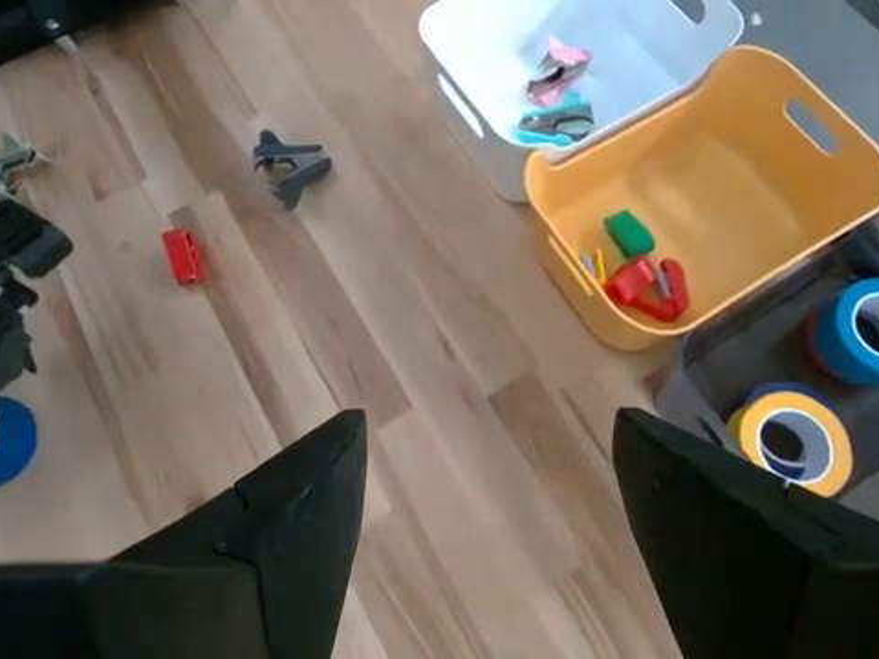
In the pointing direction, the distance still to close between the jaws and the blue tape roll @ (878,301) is 25 cm.
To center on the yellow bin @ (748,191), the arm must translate right.
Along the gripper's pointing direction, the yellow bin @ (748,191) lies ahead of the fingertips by 35 cm.
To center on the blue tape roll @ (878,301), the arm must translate right.
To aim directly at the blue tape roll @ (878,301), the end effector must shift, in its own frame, down.
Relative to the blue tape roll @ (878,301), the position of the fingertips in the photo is lower.
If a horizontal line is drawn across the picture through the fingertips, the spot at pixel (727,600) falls below it.
